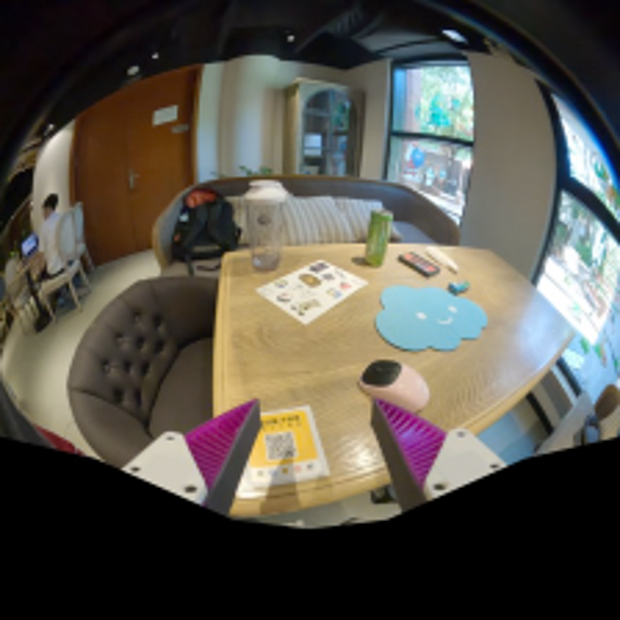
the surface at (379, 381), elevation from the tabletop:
2.6 cm.
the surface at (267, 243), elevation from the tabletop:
7.7 cm.
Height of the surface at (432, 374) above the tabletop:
0.0 cm.
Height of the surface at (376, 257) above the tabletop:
2.6 cm.
